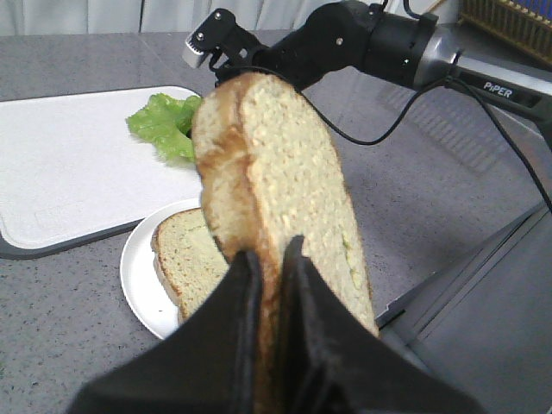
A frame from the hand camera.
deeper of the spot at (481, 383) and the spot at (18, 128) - The spot at (481, 383).
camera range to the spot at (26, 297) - 35.7 centimeters.
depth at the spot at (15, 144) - 47.4 centimeters.
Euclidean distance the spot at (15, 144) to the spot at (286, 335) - 48.1 centimeters.
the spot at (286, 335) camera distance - 10.1 centimeters.
